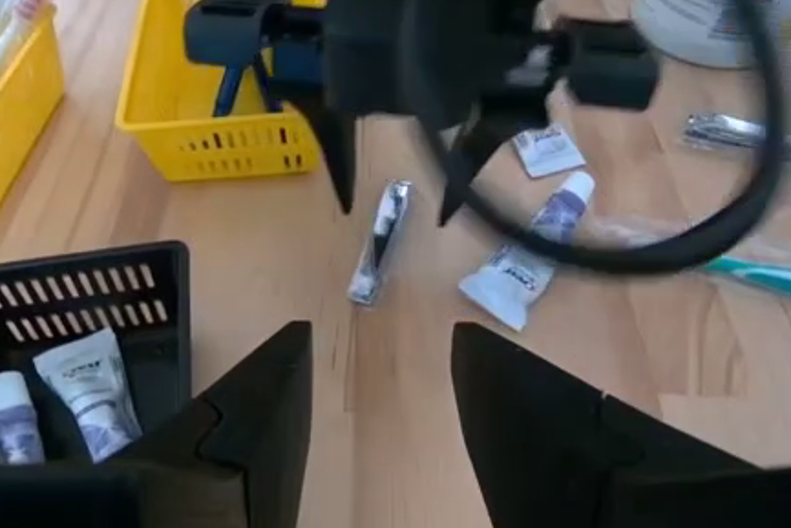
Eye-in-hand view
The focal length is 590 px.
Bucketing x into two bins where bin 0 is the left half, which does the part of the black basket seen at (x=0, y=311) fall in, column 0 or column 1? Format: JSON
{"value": "column 0"}

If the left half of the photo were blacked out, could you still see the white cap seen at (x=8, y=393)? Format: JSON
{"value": "no"}

